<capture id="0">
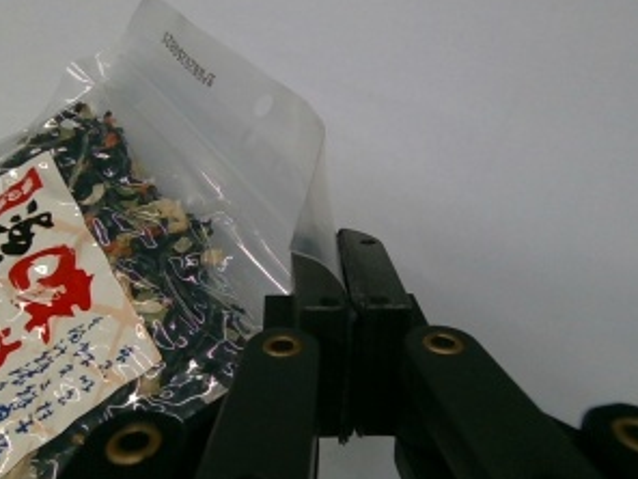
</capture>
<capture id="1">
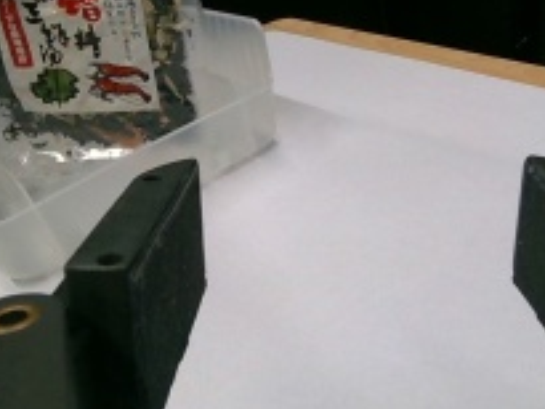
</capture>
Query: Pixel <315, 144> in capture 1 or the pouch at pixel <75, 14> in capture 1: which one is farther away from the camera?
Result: pixel <315, 144> in capture 1
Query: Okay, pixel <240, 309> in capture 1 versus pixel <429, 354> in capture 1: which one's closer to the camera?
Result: pixel <429, 354> in capture 1
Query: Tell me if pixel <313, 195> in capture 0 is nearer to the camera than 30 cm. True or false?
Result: true
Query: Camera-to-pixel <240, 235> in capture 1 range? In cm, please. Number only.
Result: 36.1
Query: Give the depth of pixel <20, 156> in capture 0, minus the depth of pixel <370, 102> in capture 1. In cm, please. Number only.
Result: -31.2
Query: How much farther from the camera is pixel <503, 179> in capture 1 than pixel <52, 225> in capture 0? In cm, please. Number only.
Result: 20.8
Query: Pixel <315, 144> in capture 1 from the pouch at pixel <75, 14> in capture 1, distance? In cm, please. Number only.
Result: 18.8
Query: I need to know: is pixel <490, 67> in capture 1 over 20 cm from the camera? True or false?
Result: true
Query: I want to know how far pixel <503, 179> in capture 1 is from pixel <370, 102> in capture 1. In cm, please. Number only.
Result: 15.7
